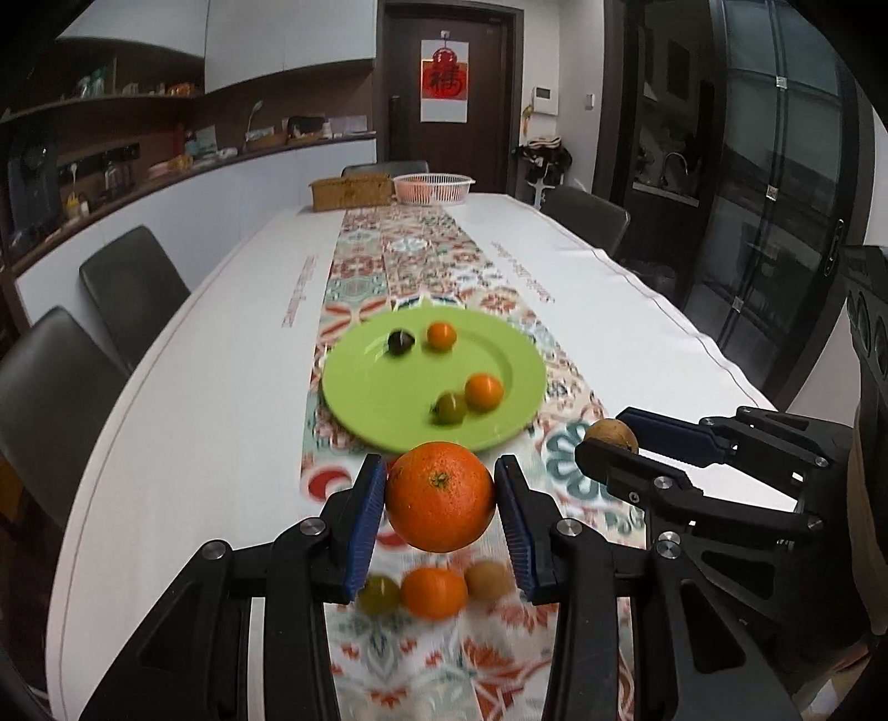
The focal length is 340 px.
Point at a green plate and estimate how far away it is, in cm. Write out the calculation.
Pixel: (383, 396)
Endpoints: (322, 381), (545, 376)
Size in pixels = sqrt((545 - 322)**2 + (381 - 376)**2) = 223 px
True size ~ 21.4 cm
Distance = focal length * true size / size in pixels = 340 * 21.4 / 223 = 32.6 cm
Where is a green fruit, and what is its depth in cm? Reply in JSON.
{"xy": [381, 594], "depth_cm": 16.7}
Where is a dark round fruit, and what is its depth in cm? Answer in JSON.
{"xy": [402, 341], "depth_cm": 35.7}
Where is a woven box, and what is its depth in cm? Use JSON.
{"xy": [353, 191], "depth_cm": 92.2}
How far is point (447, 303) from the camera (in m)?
0.468
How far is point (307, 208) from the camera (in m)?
1.002
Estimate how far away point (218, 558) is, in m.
0.061
